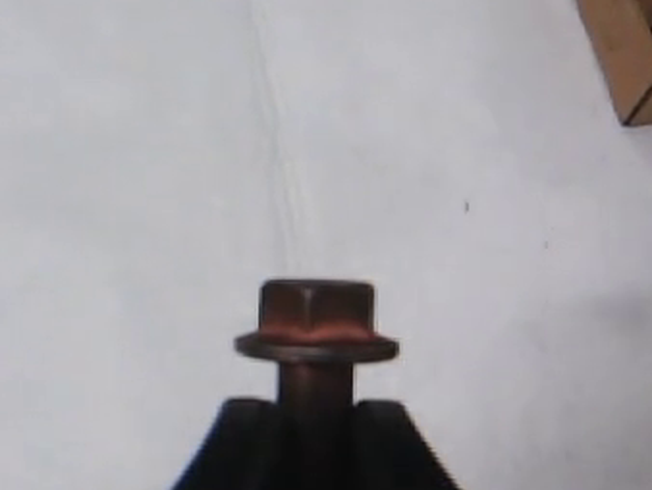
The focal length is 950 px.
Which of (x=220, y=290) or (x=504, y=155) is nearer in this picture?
(x=220, y=290)

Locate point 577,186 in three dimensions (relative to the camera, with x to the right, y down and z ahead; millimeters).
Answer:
(113, -27, 432)

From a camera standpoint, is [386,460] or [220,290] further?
[220,290]

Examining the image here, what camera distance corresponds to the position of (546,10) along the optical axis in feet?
1.55

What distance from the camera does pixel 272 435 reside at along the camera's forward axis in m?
0.10

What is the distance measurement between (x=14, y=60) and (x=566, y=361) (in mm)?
270

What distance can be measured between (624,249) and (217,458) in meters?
0.35

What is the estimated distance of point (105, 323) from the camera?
1.224ft

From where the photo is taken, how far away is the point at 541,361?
39.3cm

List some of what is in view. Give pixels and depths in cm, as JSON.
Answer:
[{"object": "bolt", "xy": [317, 353], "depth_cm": 11.7}]

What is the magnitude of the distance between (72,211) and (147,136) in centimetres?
4.8

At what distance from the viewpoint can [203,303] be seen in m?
0.38

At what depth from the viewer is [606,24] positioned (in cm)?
44.9

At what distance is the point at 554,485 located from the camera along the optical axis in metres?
0.37

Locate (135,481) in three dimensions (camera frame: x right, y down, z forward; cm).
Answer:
(-6.9, 8.6, 34.9)

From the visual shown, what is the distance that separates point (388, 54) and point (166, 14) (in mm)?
106

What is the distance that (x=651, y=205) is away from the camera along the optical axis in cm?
43.3

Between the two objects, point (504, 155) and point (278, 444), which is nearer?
point (278, 444)
